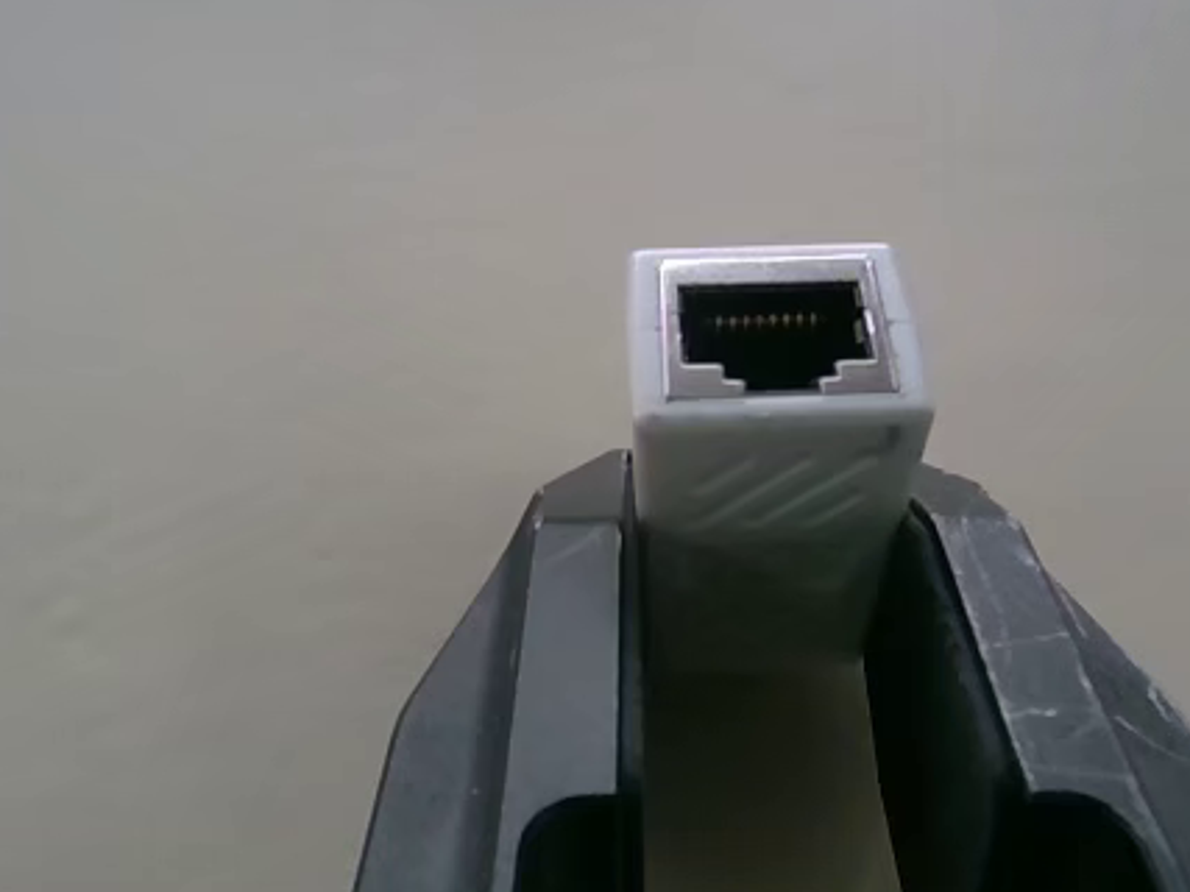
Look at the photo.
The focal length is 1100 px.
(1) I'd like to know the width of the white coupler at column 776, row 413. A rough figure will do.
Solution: Close to 20 millimeters.
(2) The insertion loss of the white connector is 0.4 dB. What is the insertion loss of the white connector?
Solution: The white connector's insertion loss is 0.4 dB.
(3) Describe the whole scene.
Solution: A dark grey gripper with two scuffed jaws holds a small white plastic block. The block has a metal-framed socket with a row of gold-coloured contacts facing the camera. The background is a plain, blurry beige-grey surface.
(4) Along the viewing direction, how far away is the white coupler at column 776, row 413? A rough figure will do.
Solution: The depth is 73 millimeters.
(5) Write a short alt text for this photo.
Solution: Gripper holding a white network connector
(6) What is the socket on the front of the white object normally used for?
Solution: Plugging in a network cable
